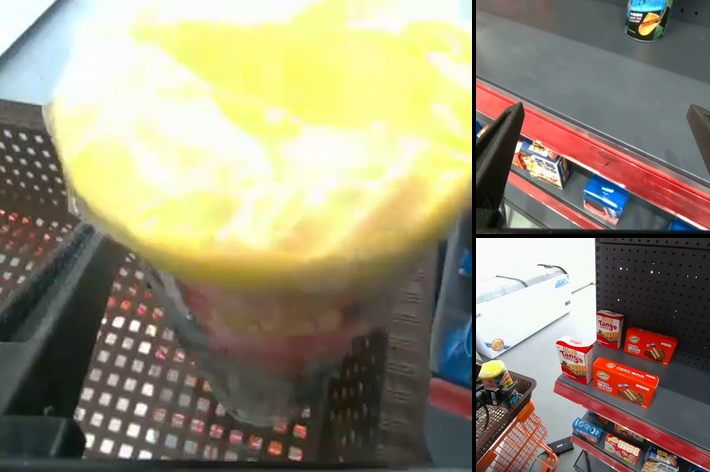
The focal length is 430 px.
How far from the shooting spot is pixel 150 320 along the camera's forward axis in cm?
28.5

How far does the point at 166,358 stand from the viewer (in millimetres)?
272

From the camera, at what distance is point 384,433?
0.170 meters

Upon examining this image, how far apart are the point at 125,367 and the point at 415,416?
17.3 centimetres

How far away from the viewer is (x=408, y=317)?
0.628 feet

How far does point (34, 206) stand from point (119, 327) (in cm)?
11.0

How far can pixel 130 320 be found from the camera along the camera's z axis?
0.939 feet

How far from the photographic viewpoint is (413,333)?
0.188m

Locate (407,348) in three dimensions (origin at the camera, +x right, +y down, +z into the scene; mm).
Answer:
(75, 49, 185)

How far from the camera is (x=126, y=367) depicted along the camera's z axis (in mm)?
271

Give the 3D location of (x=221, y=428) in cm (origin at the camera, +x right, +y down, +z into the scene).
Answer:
(-0.8, 11.0, 24.9)

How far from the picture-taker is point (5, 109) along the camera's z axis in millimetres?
264

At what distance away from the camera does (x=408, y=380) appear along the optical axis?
0.179m

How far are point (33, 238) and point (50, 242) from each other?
0.013 metres

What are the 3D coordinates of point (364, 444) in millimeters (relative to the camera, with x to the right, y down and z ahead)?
(55, 88, 180)
